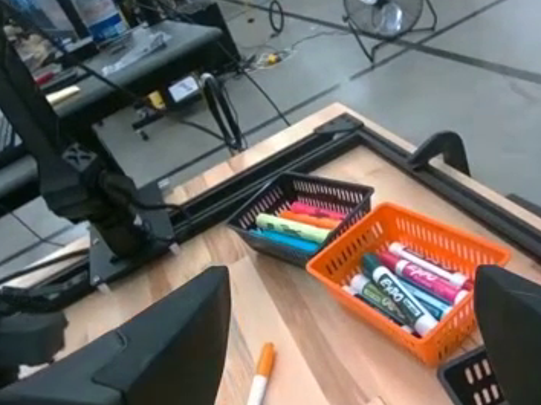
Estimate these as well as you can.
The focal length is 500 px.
Lateral offset direction of the red marker at (422, 278) relative to the TCP: left or right? right
Please estimate the fingertips' distance from the blue marker at (300, 245). Answer in cm. about 43.7 centimeters
how much to move the arm left or right and up or down so it lines up with the orange-capped marker at (266, 356)
Answer in cm. 4.6 centimeters left; 24.9 centimeters down
What is the remaining forward travel for the fingers to reach the red marker at (422, 278), in cm? about 30.0 centimeters
